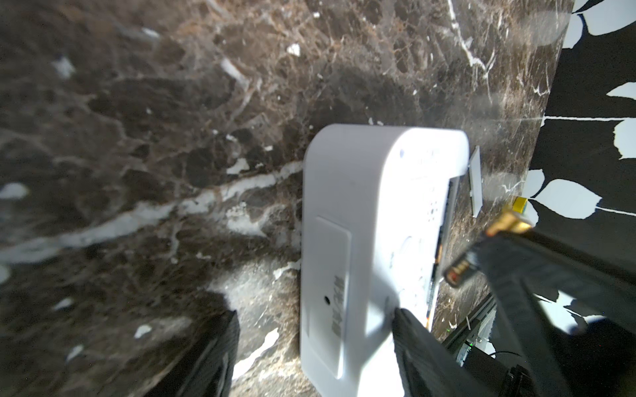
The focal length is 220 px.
Say the move that gets the fingers lined up with the alarm at (372, 241). (Unit: centimeters) Tell me briefly.
=> I'd say 2.1 cm right and 4.0 cm up.
The copper-topped battery at (506, 225) — how much sideways and how much up or down to line up (centimeters)? Tell me briefly.
=> 8.3 cm right and 3.3 cm up.
From the wrist camera view, how far is the thin white cover plate at (475, 182) from the fingertips (centimeters)? Tell me briefly.
=> Approximately 27.2 cm.
how far forward along the tool axis is the copper-topped battery at (506, 225) relative to the finger tips
(Unit: centimeters) Tell me briefly.
=> Approximately 1.7 cm.
